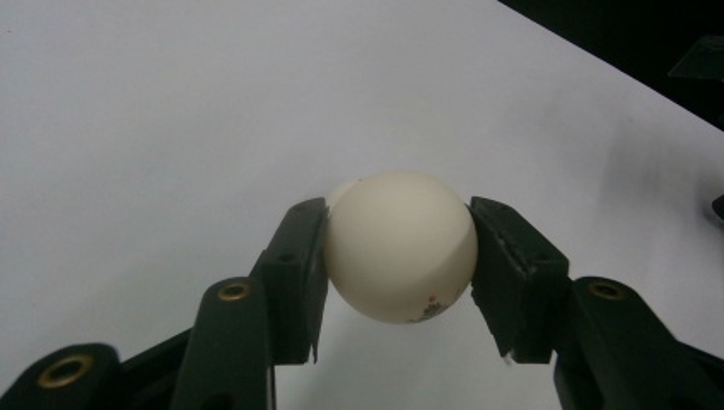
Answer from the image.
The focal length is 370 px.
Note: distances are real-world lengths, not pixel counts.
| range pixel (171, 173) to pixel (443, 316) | 16 centimeters |
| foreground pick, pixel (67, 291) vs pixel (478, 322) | pixel (67, 291) |
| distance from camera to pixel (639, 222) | 27 centimeters |
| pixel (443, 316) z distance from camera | 19 centimeters |
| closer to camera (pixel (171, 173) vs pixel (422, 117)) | pixel (171, 173) |
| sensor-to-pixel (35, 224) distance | 16 centimeters |
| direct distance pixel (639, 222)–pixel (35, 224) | 36 centimeters |
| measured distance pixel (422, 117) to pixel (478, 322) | 15 centimeters |
